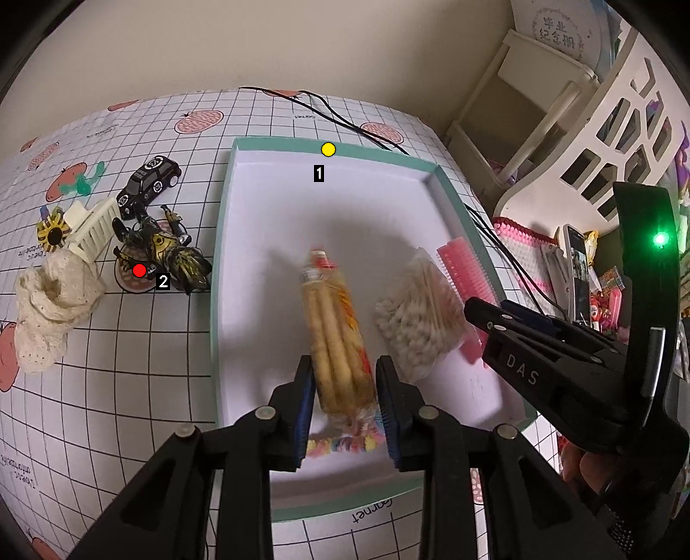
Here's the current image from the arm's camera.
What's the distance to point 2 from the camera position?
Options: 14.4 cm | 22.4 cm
14.4 cm
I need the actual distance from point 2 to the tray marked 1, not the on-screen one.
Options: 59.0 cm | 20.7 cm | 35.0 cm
20.7 cm
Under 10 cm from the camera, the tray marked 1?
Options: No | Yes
No
